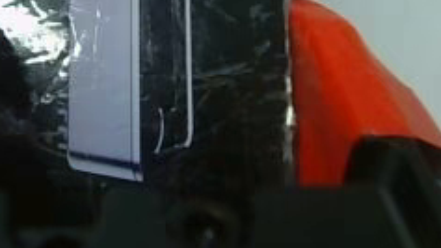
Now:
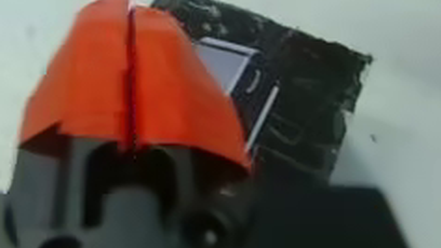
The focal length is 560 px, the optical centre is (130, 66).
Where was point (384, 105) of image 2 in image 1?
out of view
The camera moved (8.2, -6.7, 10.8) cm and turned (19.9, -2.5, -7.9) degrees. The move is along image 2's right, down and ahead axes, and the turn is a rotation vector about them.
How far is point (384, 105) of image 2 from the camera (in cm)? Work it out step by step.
Match in image 1: out of view, so can't triangulate
Estimated depth ≈ 16.8 cm
